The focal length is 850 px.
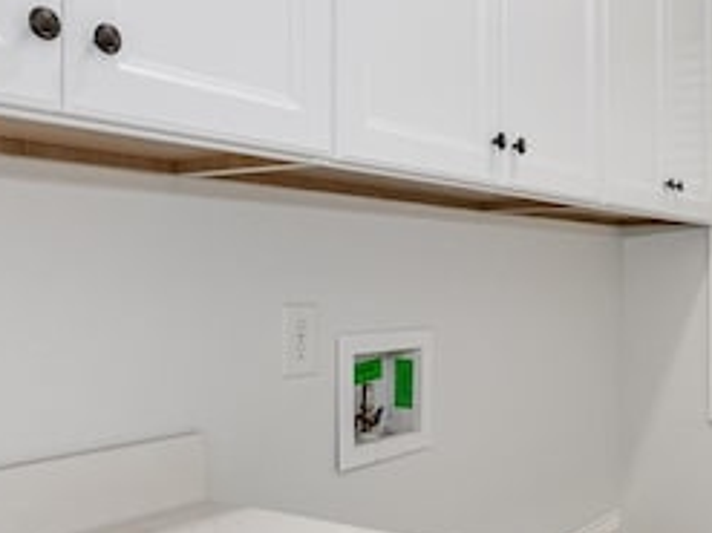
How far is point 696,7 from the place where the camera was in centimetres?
221

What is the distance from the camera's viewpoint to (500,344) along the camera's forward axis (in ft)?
6.63

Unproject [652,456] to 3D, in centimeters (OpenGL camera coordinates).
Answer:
(91, -59, -249)

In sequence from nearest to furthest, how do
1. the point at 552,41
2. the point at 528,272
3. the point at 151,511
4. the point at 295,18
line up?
1. the point at 295,18
2. the point at 151,511
3. the point at 552,41
4. the point at 528,272

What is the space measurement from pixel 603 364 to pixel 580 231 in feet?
1.40

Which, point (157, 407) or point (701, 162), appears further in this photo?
point (701, 162)

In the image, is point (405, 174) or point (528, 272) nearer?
point (405, 174)

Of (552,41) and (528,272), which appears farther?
(528,272)

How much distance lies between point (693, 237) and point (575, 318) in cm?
47

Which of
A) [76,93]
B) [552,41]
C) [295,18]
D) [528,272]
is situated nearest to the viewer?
[76,93]

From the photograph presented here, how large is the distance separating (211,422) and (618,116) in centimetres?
106

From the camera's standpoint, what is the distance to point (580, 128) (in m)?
1.69

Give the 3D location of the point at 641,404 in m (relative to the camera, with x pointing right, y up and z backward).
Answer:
(0.88, -0.43, -2.51)

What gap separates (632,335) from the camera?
2.53m

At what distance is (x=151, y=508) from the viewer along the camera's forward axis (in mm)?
1340

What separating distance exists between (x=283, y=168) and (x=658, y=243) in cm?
158

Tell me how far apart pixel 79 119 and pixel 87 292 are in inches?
16.2

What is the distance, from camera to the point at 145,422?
4.46ft

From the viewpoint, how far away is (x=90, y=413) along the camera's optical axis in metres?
1.30

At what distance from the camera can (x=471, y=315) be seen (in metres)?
1.93

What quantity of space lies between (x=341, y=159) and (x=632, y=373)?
5.45 ft

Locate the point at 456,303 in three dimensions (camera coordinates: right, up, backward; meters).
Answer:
(0.23, -0.08, -1.90)

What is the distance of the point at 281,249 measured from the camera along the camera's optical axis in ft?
5.07
